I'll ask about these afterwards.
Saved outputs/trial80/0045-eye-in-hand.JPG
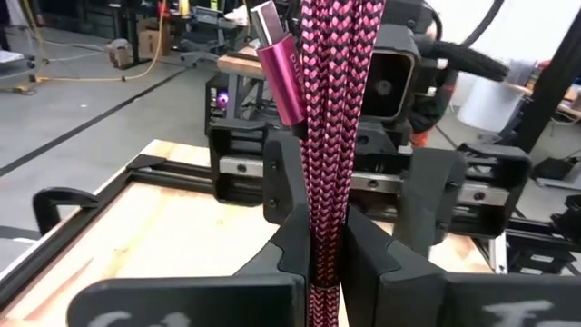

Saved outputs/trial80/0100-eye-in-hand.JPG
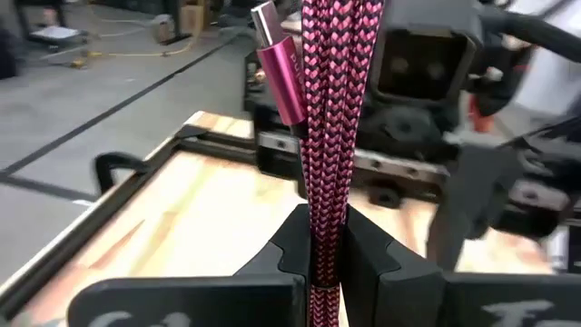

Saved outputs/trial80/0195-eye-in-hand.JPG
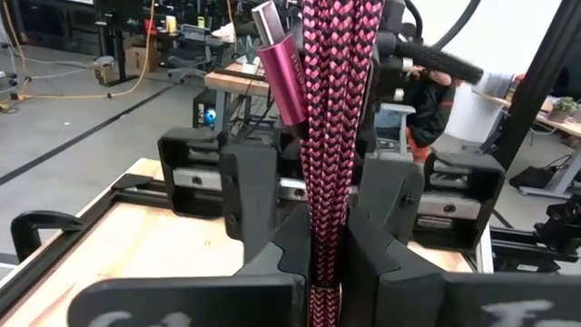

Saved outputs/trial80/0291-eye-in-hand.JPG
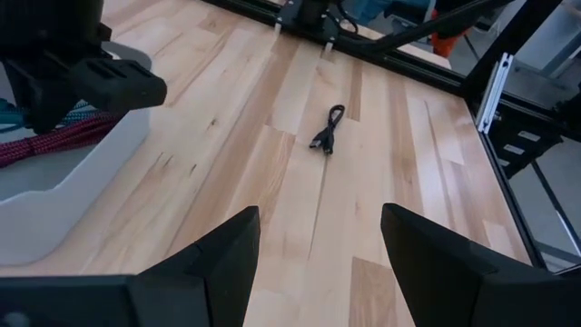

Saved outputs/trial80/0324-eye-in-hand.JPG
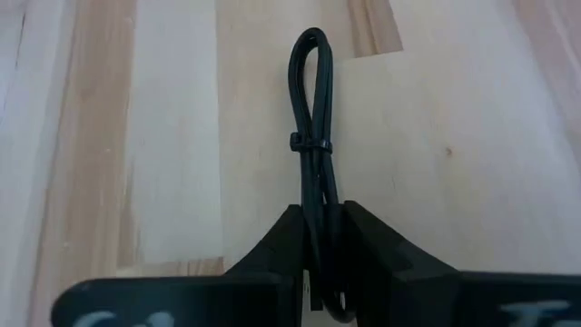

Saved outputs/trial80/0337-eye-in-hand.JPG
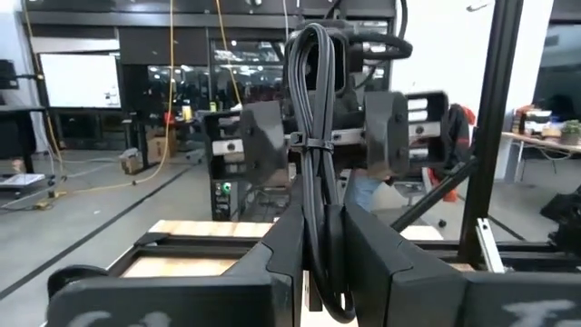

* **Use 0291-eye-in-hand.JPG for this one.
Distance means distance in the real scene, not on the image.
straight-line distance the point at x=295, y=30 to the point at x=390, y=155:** 0.32 m
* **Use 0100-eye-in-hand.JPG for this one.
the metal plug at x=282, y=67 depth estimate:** 0.07 m
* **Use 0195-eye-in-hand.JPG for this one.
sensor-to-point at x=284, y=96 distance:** 0.08 m
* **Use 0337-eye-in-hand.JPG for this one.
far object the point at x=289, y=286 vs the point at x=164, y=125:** The point at x=164, y=125
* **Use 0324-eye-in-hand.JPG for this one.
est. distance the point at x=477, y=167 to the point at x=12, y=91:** 0.20 m
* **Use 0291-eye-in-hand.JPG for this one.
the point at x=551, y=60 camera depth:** 3.45 m
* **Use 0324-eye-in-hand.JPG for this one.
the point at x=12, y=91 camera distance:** 0.13 m
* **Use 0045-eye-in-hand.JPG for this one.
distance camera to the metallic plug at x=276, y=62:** 0.07 m
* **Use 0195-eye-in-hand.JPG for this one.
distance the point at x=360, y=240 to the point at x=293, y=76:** 0.05 m
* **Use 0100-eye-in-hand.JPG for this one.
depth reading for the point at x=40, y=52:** 3.14 m
